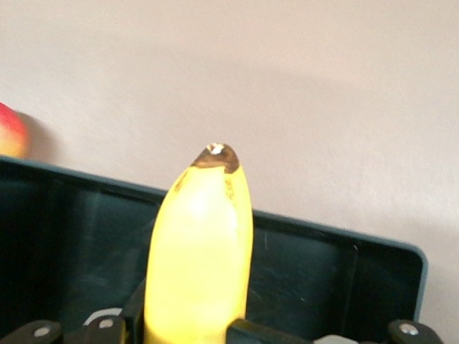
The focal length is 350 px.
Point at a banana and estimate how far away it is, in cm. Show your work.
Pixel: (198, 261)
Endpoints: (147, 262), (249, 273)
Apparent size = √((249 - 147)² + (273 - 262)²) = 103 px
Physical size ≈ 3.5 cm
Distance from the camera = focal length · physical size / apparent size = 350 · 3.5 / 103 = 11.9 cm
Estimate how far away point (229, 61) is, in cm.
35.1
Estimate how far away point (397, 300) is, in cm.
25.9
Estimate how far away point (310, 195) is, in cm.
33.8
